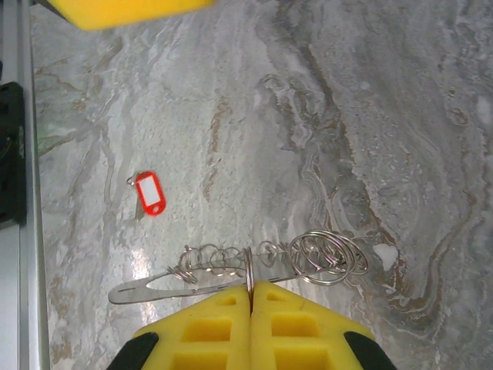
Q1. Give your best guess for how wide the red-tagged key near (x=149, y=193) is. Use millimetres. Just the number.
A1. 24

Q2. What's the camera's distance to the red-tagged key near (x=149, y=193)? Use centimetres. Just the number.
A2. 29.7

